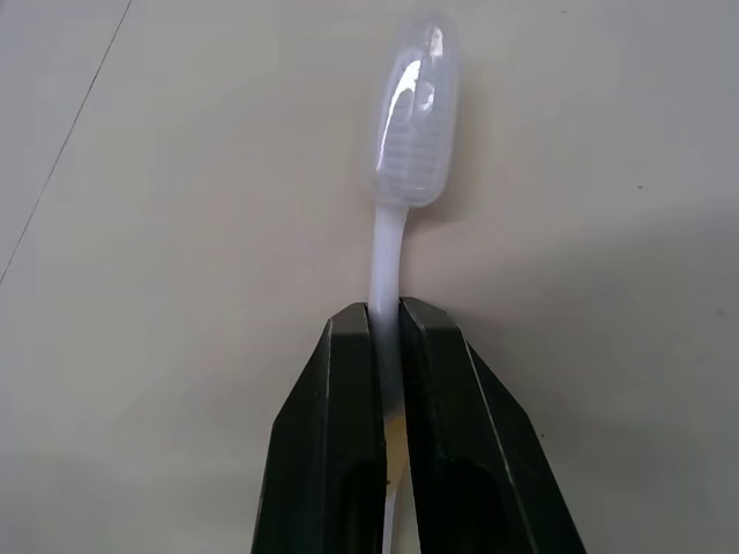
estimated depth of the toothbrush seen at <404, 151> - 8.6 cm
real distance the toothbrush seen at <404, 151> to the point at <416, 49> - 1.9 cm
lens-to-point at <416, 49> distance - 8.5 cm
sensor-to-point at <447, 29> distance - 8.6 cm
nearest pick (the point at <531, 454>, the point at <514, 224>) - the point at <531, 454>
the point at <405, 279> depth estimate - 10.3 cm
the point at <422, 114> depth estimate - 8.5 cm
the point at <456, 134> depth value - 9.8 cm
